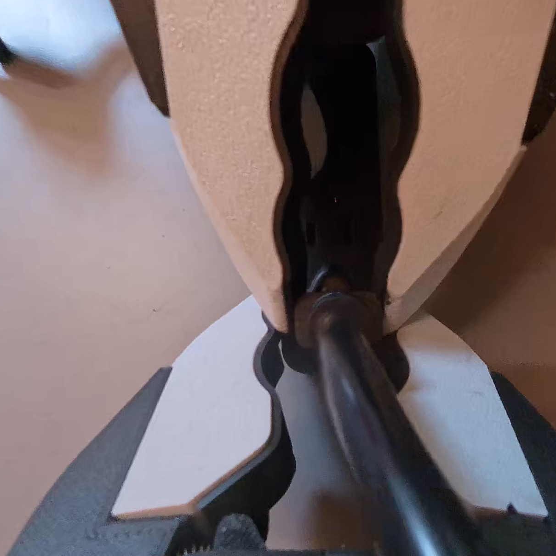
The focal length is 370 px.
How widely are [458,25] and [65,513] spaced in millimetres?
106

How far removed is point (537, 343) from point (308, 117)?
0.135m

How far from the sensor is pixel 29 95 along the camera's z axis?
0.184 m

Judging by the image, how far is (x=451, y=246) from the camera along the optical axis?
80 millimetres

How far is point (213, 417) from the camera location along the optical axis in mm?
79

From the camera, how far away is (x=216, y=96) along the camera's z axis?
3.06 inches

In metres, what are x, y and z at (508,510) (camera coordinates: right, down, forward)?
(0.039, 0.039, 0.052)

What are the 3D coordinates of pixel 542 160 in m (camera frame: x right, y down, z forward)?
(0.116, -0.051, 0.154)

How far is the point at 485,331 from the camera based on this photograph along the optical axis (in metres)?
0.146

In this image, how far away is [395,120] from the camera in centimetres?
15.8

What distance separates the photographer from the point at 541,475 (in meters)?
0.057

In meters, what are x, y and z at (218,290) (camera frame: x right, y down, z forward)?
(-0.023, 0.007, 0.163)

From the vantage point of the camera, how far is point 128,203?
173 millimetres

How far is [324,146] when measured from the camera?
152mm
